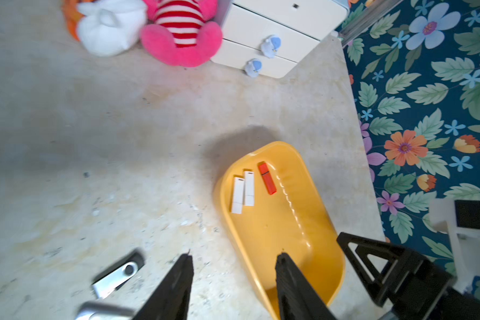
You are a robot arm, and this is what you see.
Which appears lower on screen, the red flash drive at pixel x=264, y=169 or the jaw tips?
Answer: The jaw tips
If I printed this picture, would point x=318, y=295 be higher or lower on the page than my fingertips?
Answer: Lower
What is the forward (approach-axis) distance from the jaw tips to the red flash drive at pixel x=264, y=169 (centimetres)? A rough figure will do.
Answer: 23 centimetres
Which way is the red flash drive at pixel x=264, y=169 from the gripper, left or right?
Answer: Right
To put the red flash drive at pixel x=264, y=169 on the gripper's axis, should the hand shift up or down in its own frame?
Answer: Down
